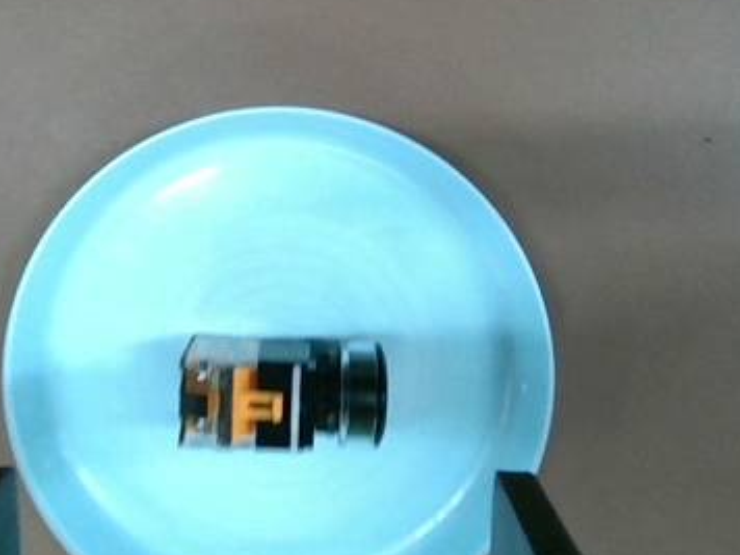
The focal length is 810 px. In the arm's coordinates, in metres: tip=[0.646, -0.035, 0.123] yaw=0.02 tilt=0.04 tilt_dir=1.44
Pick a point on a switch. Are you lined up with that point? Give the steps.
Switch: pixel (279, 400)
Spot straight below the gripper: (271, 396)
Gap right in the picture ≈ 0.003 m
Gap up in the picture ≈ -0.002 m
Picture right, in the arm's axes = (cos(yaw), sin(yaw)) = (cos(0.02), sin(0.02)) = (1.000, 0.020)
Picture up, in the arm's axes = (-sin(yaw), cos(yaw)) = (-0.020, 1.000)
Move = gap right × picture right + gap up × picture up = 0.003 × (1.000, 0.020) + (-0.002) × (-0.020, 1.000) = (0.003, -0.002) m
Goal = tip + move = (0.646, -0.035) + (0.003, -0.002) = (0.649, -0.037) m
Distance to move = √(0.003² + (-0.002)²) = 0.004 m
Lined up (within 0.02 m)? 0.004 < 0.02, so yes
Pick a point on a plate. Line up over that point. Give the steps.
Plate: pixel (279, 225)
Spot straight below the gripper: (271, 396)
Gap right in the picture ≈ 0.003 m
Gap up in the picture ≈ 0.051 m
Picture right, in the arm's axes = (cos(yaw), sin(yaw)) = (cos(0.02), sin(0.02)) = (1.000, 0.020)
Picture up, in the arm's axes = (-sin(yaw), cos(yaw)) = (-0.020, 1.000)
Move = gap right × picture right + gap up × picture up = 0.003 × (1.000, 0.020) + 0.051 × (-0.020, 1.000) = (0.002, 0.051) m
Goal = tip + move = (0.646, -0.035) + (0.002, 0.051) = (0.648, 0.016) m
Distance to move = √(0.002² + 0.051²) = 0.051 m
Lined up already (within 0.02 m)? 0.051 ≥ 0.02, so no
